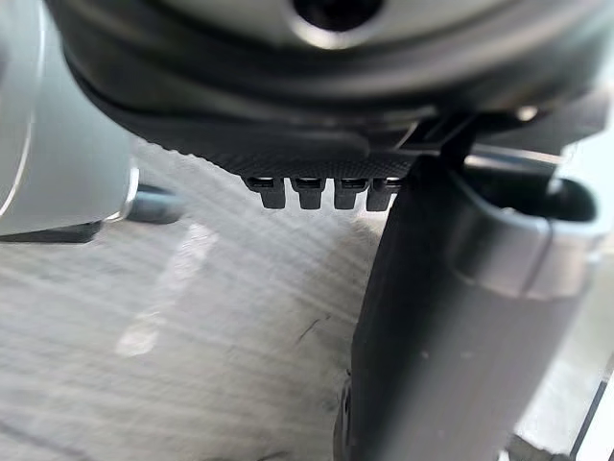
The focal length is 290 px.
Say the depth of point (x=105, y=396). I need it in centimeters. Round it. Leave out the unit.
53
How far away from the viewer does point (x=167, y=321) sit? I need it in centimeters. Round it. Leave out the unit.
56
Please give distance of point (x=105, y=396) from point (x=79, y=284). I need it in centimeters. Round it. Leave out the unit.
22
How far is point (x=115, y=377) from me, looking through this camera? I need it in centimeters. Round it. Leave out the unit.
53
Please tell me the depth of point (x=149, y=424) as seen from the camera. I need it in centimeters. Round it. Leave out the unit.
57
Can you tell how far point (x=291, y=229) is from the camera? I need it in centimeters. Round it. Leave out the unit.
65
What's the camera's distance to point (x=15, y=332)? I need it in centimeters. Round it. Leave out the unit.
45
